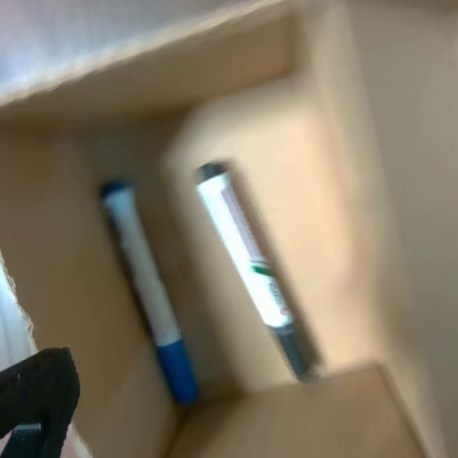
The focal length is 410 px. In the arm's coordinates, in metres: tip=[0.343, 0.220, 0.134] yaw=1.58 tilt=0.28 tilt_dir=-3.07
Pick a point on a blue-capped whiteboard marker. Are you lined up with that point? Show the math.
Blue-capped whiteboard marker: pixel (117, 191)
Going straight down, the gripper lands at: (284, 251)
Offset right in the picture: about -0.093 m
Offset up in the picture: about 0.035 m
Picture right, in the arm's axes = (cos(yaw), sin(yaw)) = (cos(1.58), sin(1.58)) = (-0.009, 1.000)
Picture up, in the arm's axes = (-sin(yaw), cos(yaw)) = (-1.000, -0.009)
Move = offset right * picture right + offset up * picture up = -0.093 * (-0.009, 1.000) + 0.035 * (-1.000, -0.009) = (-0.034, -0.093) m
Goal = tip + move = (0.343, 0.220) + (-0.034, -0.093) = (0.309, 0.127) m
Distance to move = sqrt((-0.034)^2 + (-0.093)^2) = 0.099 m
Lined up (within 0.02 m)? 0.099 >= 0.02, so no
